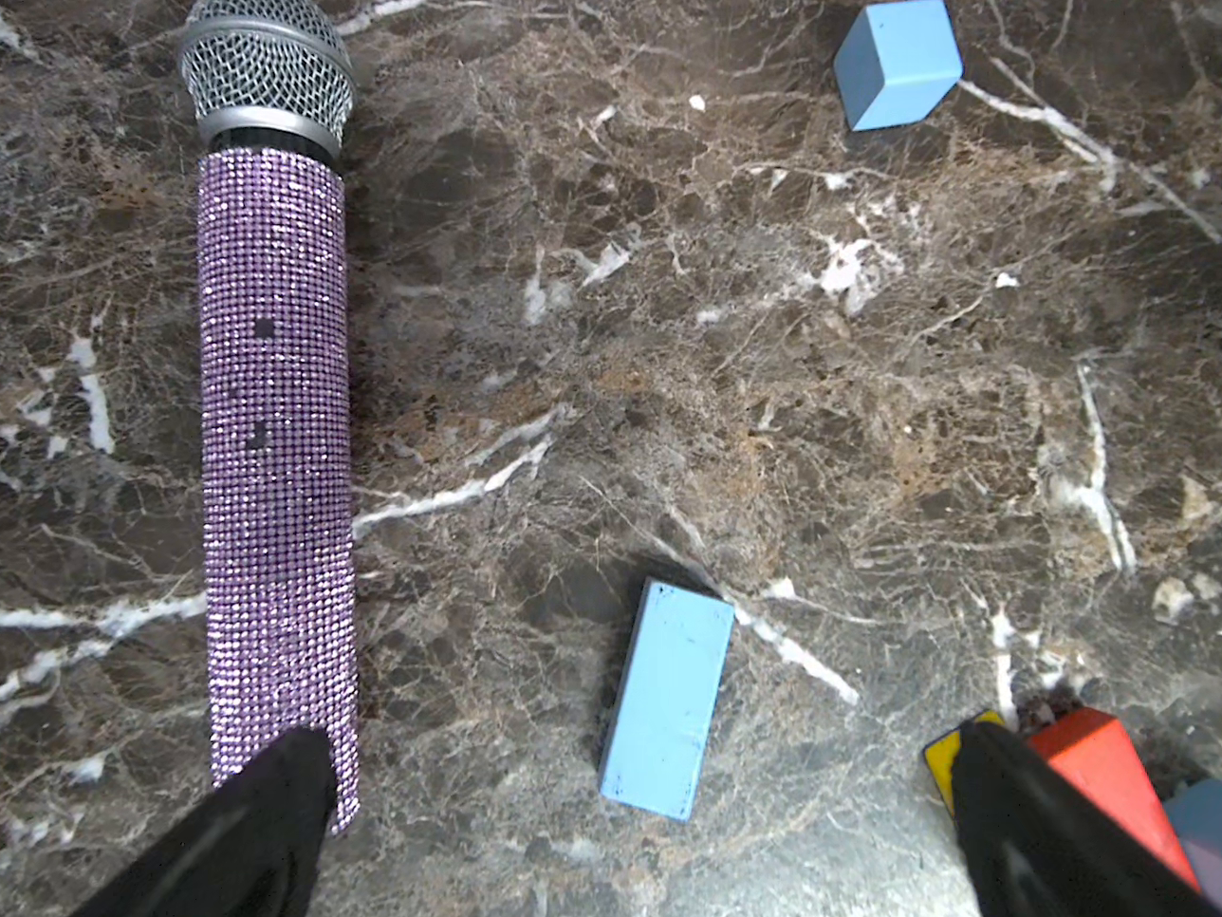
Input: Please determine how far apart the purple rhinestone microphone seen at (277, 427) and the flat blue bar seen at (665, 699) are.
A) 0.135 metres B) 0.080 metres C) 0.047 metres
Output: A)
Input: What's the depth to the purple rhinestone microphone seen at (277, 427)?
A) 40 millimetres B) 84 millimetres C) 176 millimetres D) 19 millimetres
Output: C)
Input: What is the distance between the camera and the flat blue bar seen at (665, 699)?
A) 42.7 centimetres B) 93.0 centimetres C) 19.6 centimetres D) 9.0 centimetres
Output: C)
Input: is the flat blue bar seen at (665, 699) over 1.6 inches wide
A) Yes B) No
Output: B)
